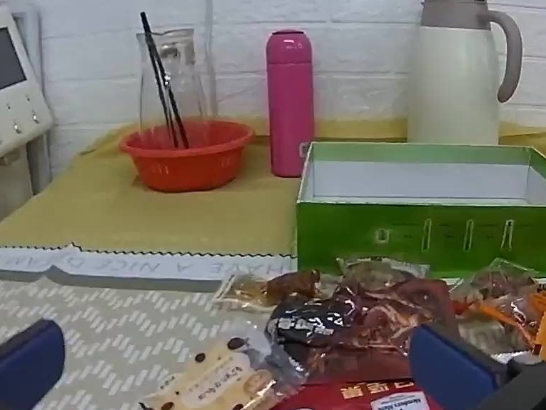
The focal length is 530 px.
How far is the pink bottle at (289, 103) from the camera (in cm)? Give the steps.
Real size: about 6.4 cm
Edges: (267, 104), (314, 102)
Apparent size = sqrt((314 - 267)^2 + (104 - 102)^2) = 47 px
Depth = focal length * real size / apparent size = 530 * 6.4 / 47 = 72.2 cm
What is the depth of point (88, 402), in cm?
31.6
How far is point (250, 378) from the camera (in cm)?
29.4
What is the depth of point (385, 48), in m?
0.751
